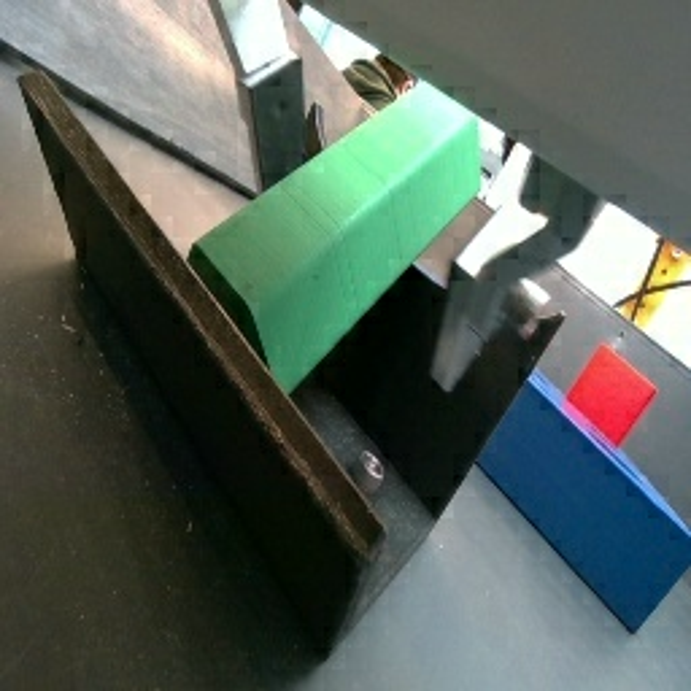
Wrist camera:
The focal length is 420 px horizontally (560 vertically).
Determine whether the surface at (300, 406) is positioned at a distance of less than 6 centimetres from the camera. Write 1 for yes and 0 for no.
0
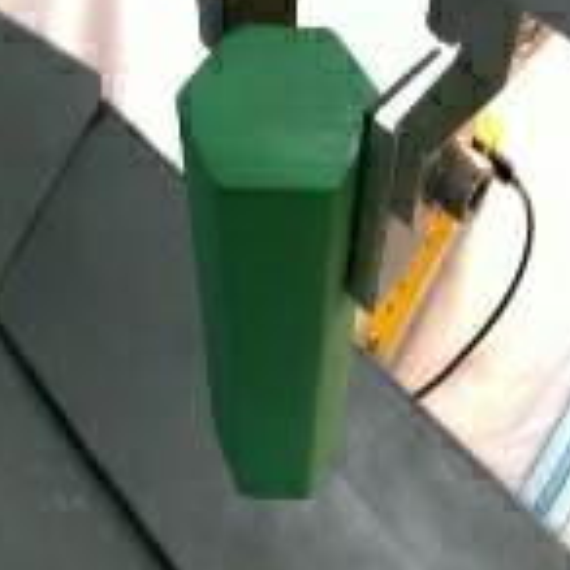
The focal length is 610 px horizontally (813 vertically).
Determine whether the surface at (9, 337) is positioned at a distance of less than 100 centimetres from the camera. Write 1 for yes and 0 for no.
1
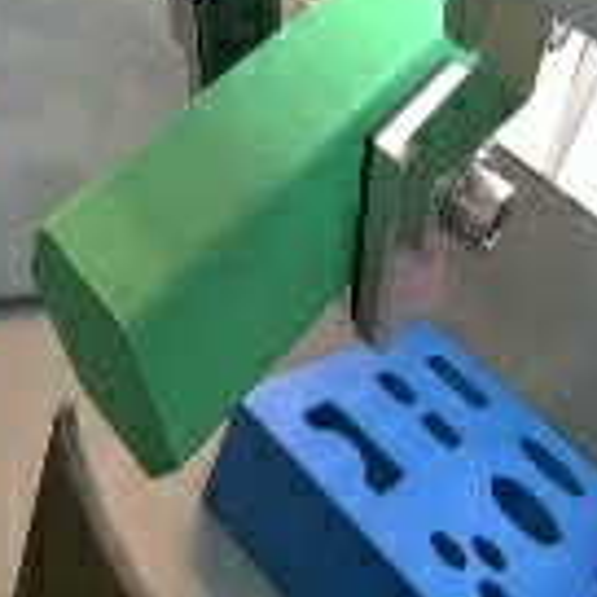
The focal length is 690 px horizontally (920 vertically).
Determine whether the surface at (243, 256) is positioned at a distance of less than 4.6 centimetres from the camera. Write 1 for yes and 0 for no.
0
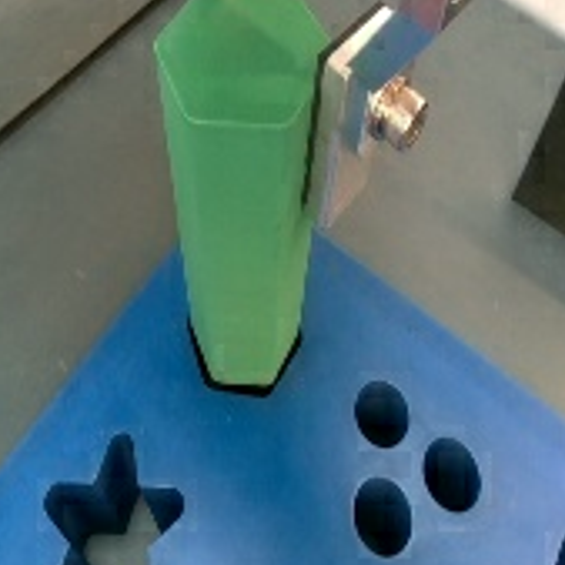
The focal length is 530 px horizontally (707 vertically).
Determine whether the surface at (255, 155) is positioned at a distance of less than 30 centimetres from the camera. Write 1 for yes and 0 for no.
1
